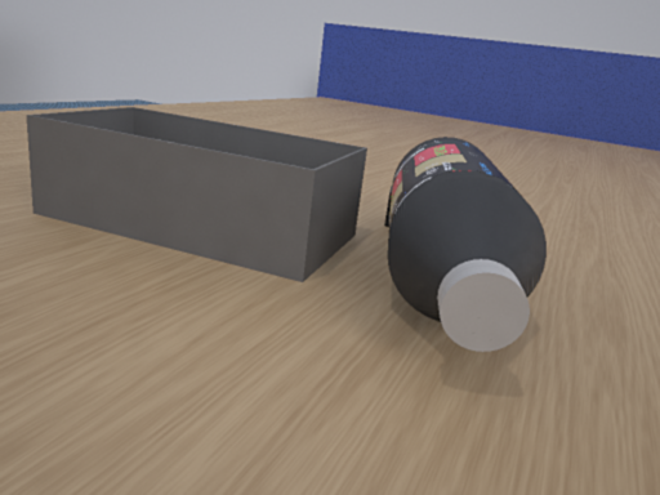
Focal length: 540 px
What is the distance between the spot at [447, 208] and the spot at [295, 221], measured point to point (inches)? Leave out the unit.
3.2
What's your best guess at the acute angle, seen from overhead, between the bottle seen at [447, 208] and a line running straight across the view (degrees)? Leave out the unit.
83
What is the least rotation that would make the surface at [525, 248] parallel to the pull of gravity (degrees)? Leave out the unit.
30
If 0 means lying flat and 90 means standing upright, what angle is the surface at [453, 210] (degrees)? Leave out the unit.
39
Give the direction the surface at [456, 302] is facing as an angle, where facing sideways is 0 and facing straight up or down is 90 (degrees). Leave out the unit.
0
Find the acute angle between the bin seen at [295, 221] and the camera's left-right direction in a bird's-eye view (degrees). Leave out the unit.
20
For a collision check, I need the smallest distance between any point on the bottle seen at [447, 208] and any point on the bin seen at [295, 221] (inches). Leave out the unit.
0.8
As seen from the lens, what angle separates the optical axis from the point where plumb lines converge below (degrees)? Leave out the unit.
70
